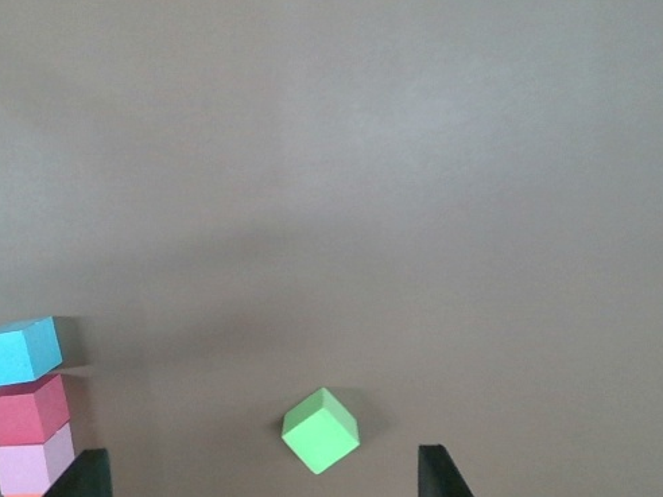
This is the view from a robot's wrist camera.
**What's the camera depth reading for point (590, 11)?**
56.0 centimeters

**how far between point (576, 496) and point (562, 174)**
38.7 centimeters

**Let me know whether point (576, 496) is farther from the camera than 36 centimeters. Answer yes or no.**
yes

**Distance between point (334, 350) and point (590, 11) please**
45.4 centimeters

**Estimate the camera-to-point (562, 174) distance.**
58.2 centimeters

